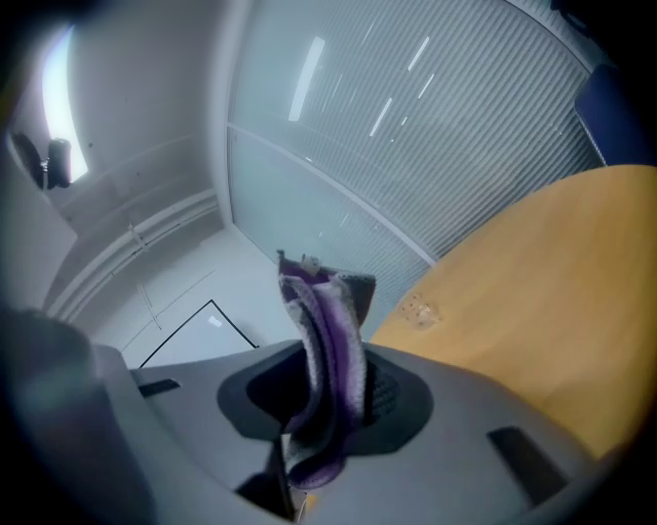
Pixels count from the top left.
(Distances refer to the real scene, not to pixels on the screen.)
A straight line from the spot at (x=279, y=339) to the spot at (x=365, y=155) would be 1581 mm long.
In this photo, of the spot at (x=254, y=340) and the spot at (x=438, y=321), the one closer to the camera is the spot at (x=438, y=321).
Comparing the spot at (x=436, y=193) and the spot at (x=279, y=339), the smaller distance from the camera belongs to the spot at (x=436, y=193).
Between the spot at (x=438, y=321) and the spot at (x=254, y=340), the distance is 1515 mm.
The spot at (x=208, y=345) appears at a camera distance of 967 mm.
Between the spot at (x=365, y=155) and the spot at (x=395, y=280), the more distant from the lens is the spot at (x=395, y=280).
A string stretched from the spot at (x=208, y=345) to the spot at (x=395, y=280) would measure 1474 mm.
